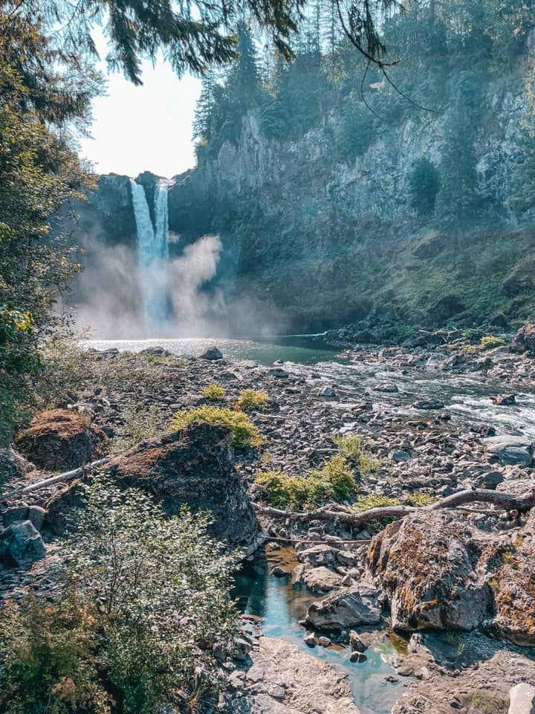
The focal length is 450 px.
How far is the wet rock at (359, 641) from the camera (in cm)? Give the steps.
Opposite edges: (354, 630), (354, 651)
True size ≈ 21.7 cm
Size in the image = 651 - 630 = 21 px
Depth = focal length × true size / size in the image = 450 × 21.7 / 21 = 465.0 cm
